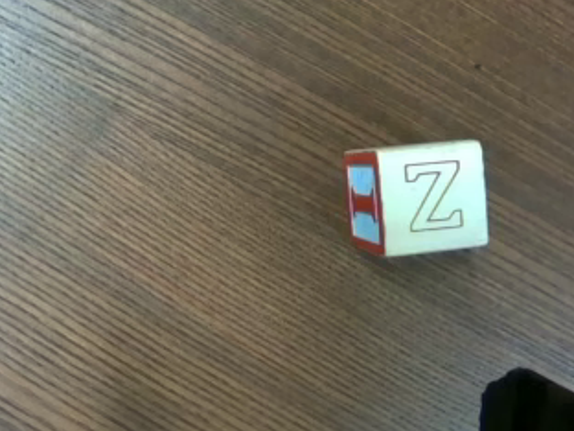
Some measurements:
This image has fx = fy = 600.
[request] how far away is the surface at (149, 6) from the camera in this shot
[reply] 18 centimetres
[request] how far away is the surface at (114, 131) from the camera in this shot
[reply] 18 centimetres
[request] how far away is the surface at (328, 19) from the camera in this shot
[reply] 19 centimetres
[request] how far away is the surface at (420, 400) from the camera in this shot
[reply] 21 centimetres
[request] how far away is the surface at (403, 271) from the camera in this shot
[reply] 20 centimetres
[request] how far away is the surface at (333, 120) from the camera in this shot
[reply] 19 centimetres
